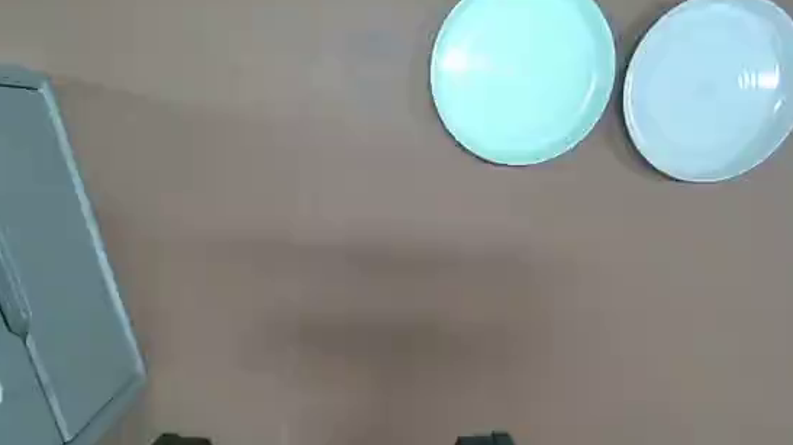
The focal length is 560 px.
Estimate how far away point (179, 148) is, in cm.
58.9
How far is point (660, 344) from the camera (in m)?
0.64
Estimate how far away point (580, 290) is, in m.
0.63
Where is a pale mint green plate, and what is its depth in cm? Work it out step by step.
Position in the image: (524, 52)
Endpoints: (431, 68), (615, 68)
Span in the image = 615 - 431 = 184 px
Real span ≈ 18.6 cm
Distance = focal length · real span / span in the image = 560 · 18.6 / 184 = 56.6 cm
